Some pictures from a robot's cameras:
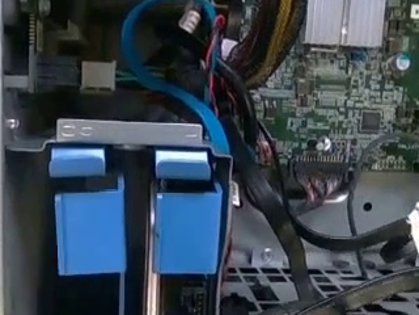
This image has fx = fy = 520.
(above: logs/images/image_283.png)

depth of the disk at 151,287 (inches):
7
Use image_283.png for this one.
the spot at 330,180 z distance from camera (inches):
12
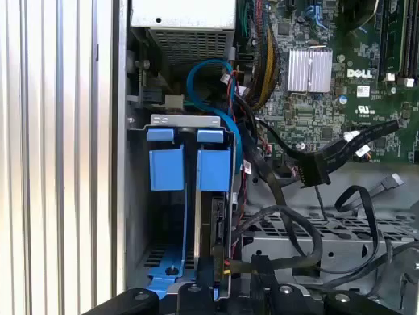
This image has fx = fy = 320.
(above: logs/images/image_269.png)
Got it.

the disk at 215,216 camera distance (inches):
8
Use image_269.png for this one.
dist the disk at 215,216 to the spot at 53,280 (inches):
11
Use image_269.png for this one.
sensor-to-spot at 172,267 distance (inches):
9
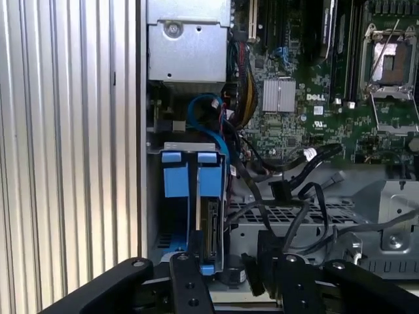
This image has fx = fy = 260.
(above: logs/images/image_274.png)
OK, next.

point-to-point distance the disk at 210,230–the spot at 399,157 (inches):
12
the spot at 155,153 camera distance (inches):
9
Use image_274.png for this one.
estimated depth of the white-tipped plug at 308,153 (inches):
14
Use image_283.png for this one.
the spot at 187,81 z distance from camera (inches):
9
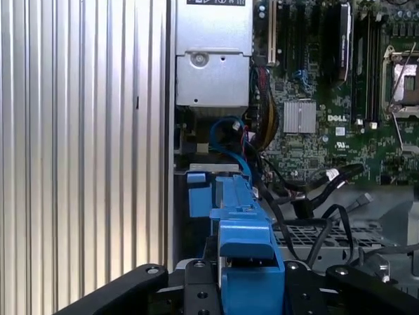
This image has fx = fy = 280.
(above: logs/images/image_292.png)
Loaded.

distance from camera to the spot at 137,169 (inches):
16
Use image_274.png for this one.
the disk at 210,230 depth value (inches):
9
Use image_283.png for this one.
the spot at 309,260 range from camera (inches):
13
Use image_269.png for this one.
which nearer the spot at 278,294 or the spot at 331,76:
spot at 278,294
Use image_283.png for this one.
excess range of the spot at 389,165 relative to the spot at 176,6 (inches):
4
